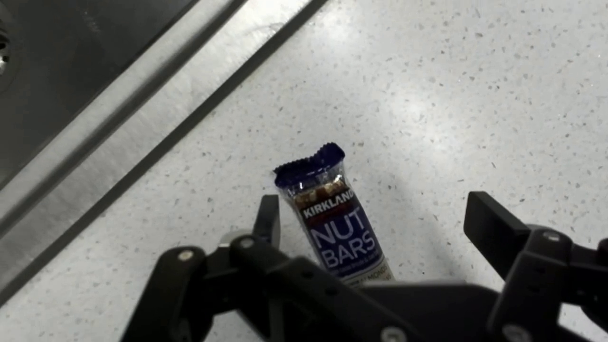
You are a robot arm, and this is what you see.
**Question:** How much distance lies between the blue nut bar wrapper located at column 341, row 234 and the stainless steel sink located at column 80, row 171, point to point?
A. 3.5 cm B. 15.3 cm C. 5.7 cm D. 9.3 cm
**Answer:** B

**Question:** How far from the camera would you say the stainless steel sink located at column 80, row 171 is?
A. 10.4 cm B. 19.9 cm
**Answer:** B

